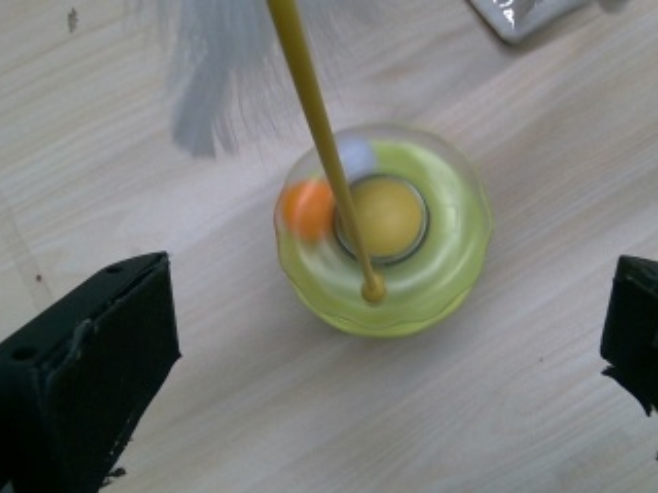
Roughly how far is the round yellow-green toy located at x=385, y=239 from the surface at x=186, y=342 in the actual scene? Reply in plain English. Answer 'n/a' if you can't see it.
12.1 cm or so.
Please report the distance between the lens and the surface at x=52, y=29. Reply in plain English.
I'd estimate 26.8 cm.
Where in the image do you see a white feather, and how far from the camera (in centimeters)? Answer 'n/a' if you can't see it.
x=214, y=70, 25.6 cm
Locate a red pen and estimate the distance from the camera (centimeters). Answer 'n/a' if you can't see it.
n/a
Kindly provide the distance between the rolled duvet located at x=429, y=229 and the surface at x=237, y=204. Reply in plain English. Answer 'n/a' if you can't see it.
n/a
